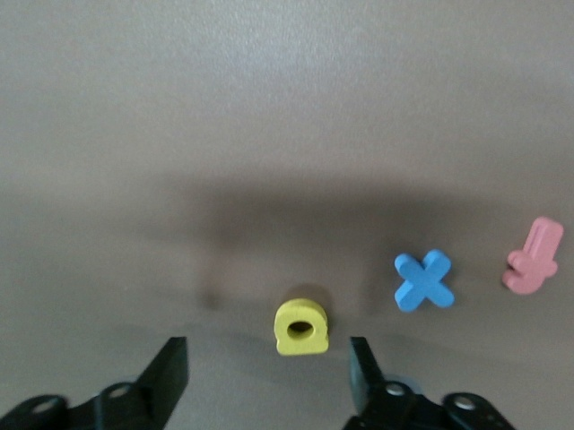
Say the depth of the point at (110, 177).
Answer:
roughly 14.7 cm
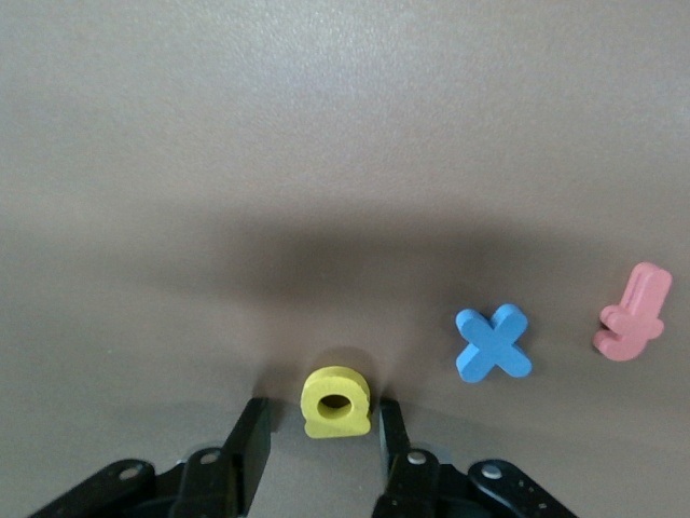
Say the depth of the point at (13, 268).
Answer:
roughly 14.1 cm
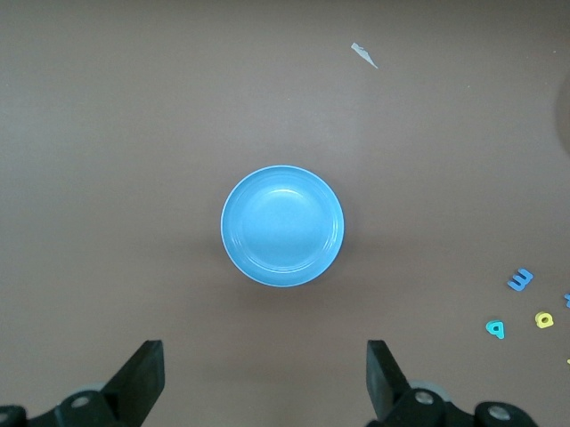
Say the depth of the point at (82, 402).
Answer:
roughly 10.2 cm
